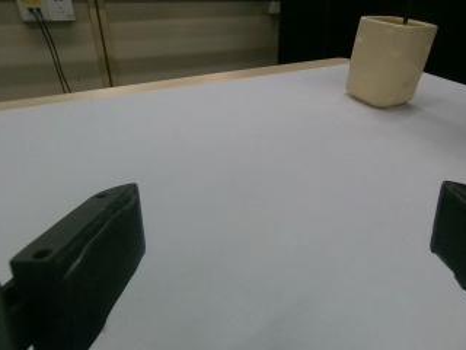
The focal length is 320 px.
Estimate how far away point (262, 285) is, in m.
0.19
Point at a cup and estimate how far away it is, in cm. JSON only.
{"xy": [392, 47], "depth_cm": 39.8}
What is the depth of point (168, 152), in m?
0.31
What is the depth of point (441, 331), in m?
0.17
